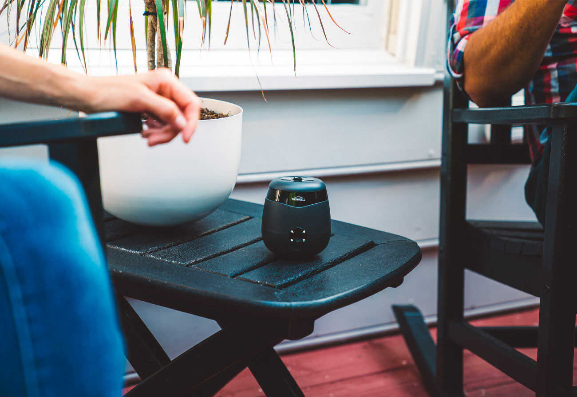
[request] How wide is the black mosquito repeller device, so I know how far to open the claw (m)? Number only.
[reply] 0.086
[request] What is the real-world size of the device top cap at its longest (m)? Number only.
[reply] 0.072
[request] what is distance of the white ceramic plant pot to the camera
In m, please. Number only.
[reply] 1.054
